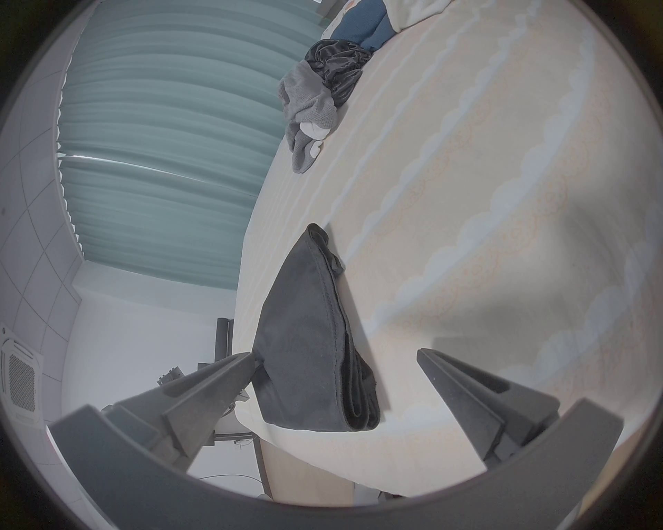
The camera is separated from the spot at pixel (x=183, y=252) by 179 cm.
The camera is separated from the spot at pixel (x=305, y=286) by 21 cm.
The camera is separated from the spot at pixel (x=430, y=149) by 12 cm.
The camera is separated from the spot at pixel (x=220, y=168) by 127 cm.
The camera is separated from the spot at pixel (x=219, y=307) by 227 cm.
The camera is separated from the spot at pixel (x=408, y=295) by 12 cm.
